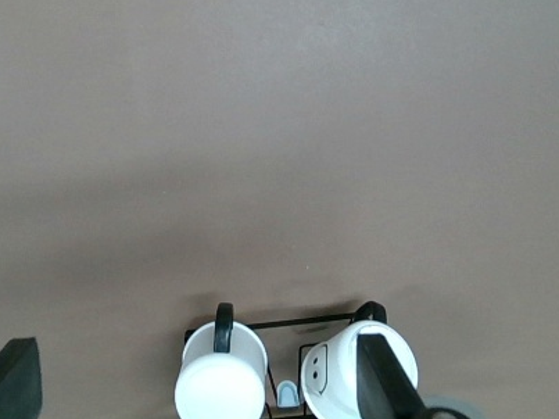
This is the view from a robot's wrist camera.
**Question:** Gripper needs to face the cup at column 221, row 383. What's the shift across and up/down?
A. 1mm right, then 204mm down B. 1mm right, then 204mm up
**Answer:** A. 1mm right, then 204mm down

